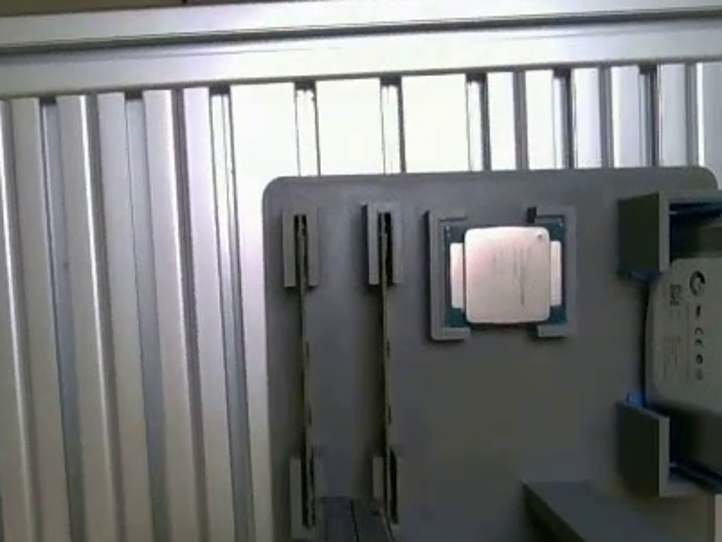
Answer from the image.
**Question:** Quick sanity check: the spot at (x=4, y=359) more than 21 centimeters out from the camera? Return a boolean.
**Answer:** true

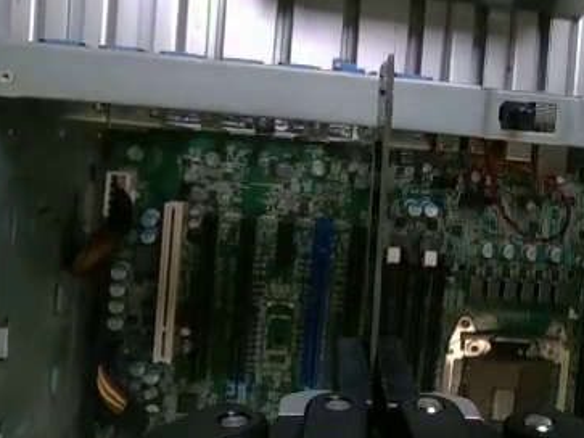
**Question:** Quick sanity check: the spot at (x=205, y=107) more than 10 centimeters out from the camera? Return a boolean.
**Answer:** true

